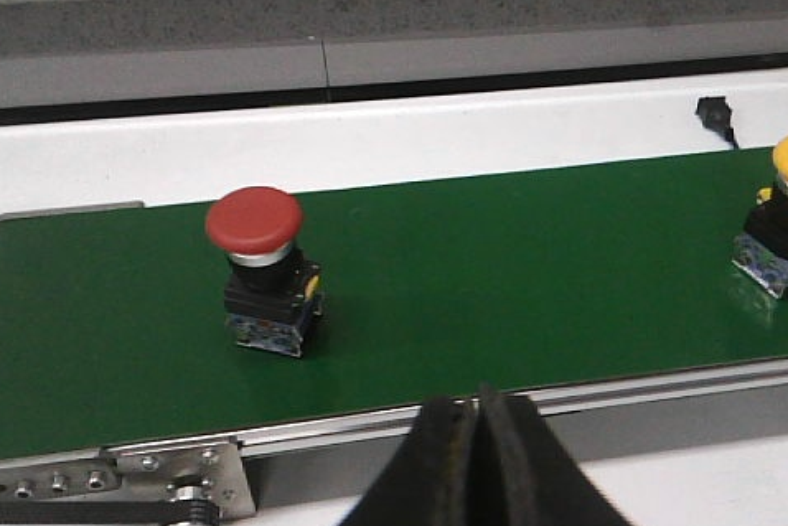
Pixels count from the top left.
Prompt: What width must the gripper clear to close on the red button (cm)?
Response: 3.8 centimetres

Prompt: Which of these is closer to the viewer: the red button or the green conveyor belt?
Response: the red button

